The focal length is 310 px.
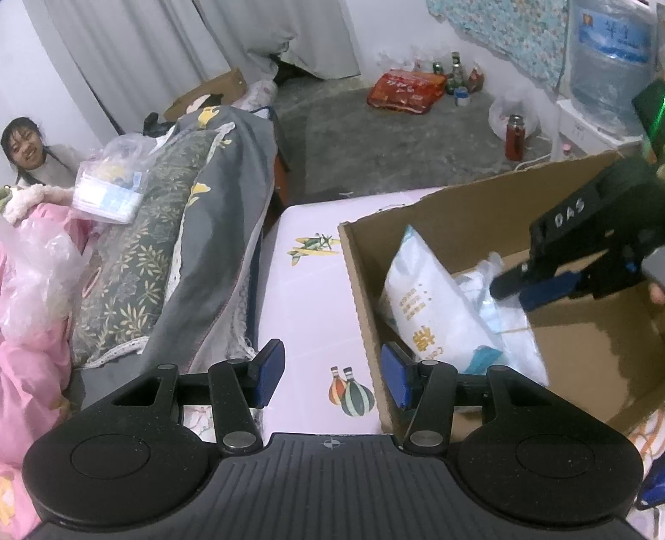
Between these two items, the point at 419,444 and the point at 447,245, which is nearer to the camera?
the point at 419,444

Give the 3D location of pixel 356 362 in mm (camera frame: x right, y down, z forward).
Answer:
(22, 85, 283)

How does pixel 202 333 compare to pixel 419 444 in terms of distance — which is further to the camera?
pixel 202 333

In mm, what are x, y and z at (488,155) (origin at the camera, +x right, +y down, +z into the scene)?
(635, -471, 1131)

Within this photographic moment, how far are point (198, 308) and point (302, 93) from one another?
7.466 ft

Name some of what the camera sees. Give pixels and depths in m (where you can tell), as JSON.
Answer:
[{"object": "pink quilt", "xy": [20, 354]}, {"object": "red flask", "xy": [514, 137], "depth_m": 0.951}, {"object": "open cardboard box", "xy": [459, 215], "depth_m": 0.245}, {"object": "water jug", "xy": [607, 59]}, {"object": "person", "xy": [25, 152]}]

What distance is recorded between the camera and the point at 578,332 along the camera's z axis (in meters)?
0.217

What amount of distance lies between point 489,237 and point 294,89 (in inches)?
96.50

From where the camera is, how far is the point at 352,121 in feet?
5.260

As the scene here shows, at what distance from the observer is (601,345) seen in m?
0.200

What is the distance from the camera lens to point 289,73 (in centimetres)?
221.1

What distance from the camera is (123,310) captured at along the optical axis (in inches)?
11.02

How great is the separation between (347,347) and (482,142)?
1.271m

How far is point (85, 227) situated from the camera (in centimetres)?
43.9

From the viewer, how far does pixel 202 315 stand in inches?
11.38

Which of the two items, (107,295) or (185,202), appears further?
(185,202)

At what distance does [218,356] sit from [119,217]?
0.267m

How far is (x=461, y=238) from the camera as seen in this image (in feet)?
0.861
